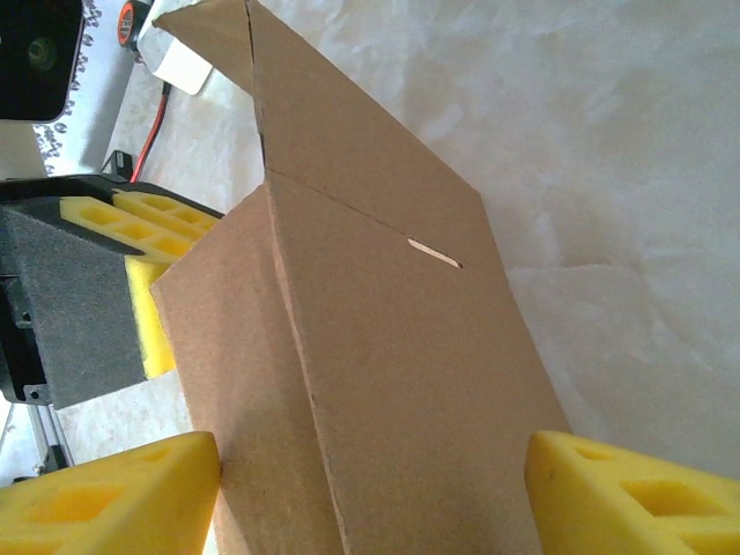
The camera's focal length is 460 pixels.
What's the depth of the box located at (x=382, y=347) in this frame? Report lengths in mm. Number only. 98
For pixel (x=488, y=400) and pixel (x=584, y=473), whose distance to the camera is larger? pixel (x=488, y=400)
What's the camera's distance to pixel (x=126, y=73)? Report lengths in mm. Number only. 587
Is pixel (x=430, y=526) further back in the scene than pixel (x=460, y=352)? no
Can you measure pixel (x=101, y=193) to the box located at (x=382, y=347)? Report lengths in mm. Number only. 112
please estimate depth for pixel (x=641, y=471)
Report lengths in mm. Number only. 72
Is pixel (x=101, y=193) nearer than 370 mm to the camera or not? yes
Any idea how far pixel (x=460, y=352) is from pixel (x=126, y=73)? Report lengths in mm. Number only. 642
